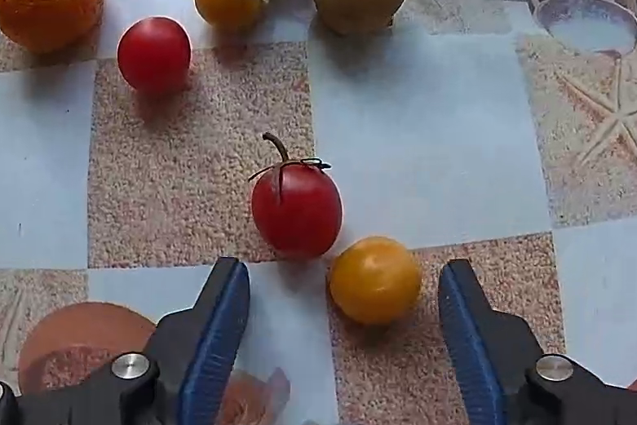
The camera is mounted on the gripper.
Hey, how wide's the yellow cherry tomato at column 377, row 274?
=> Close to 2.2 cm.
